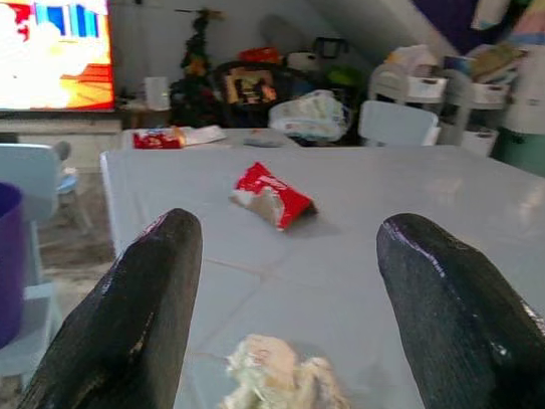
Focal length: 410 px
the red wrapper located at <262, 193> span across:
4.6 cm
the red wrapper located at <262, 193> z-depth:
47.7 cm
